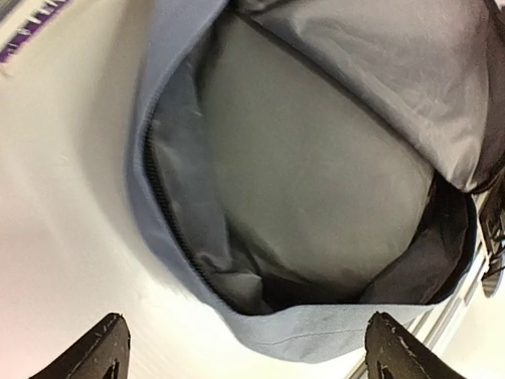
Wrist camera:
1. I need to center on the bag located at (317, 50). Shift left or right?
right
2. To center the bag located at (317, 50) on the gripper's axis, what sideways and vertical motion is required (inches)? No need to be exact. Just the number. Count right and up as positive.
[2, 2]
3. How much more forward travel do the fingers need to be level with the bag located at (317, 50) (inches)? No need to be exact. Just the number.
7
